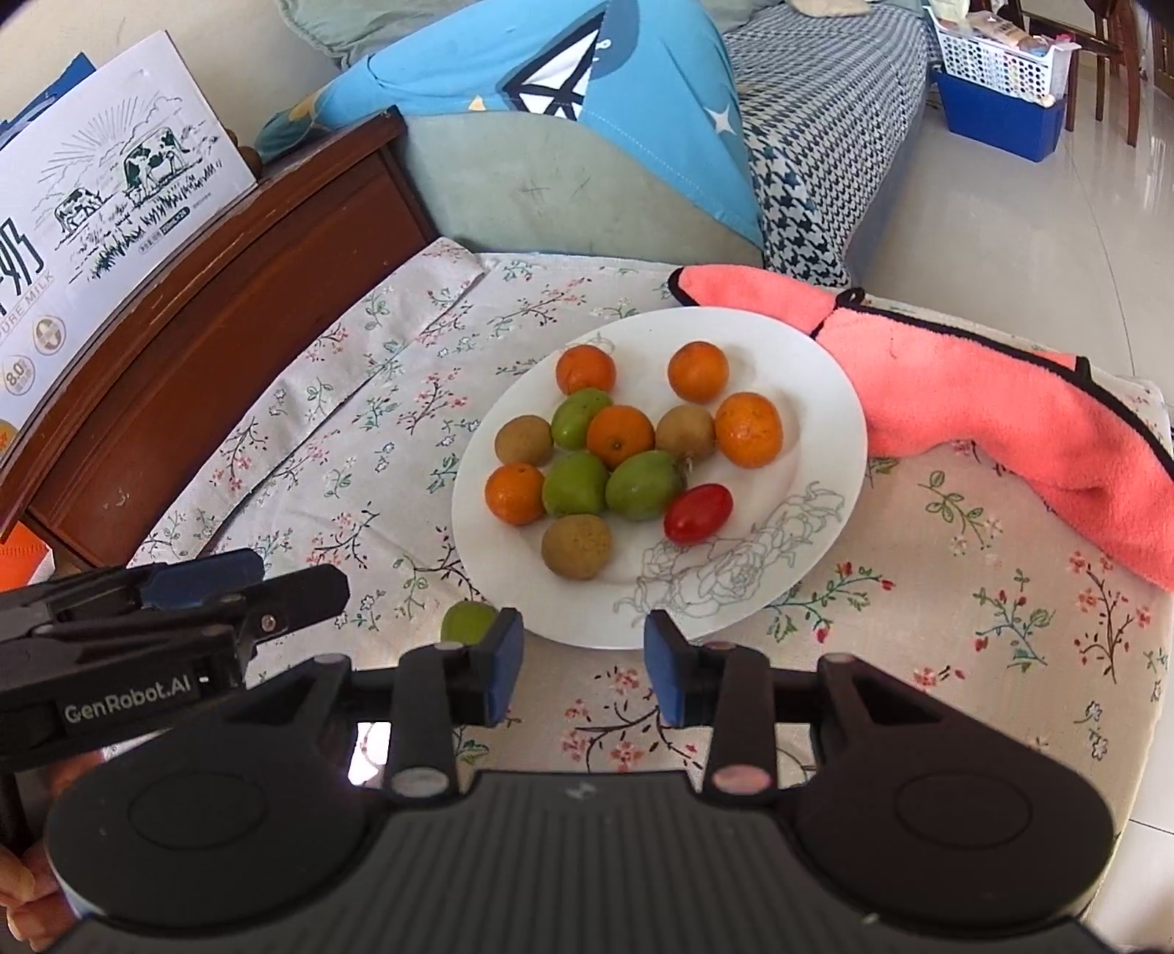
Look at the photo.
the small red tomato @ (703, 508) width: 2 cm
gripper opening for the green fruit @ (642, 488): 3 cm
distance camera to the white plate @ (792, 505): 21 cm
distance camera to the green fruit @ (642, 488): 23 cm
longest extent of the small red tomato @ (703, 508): 3 cm
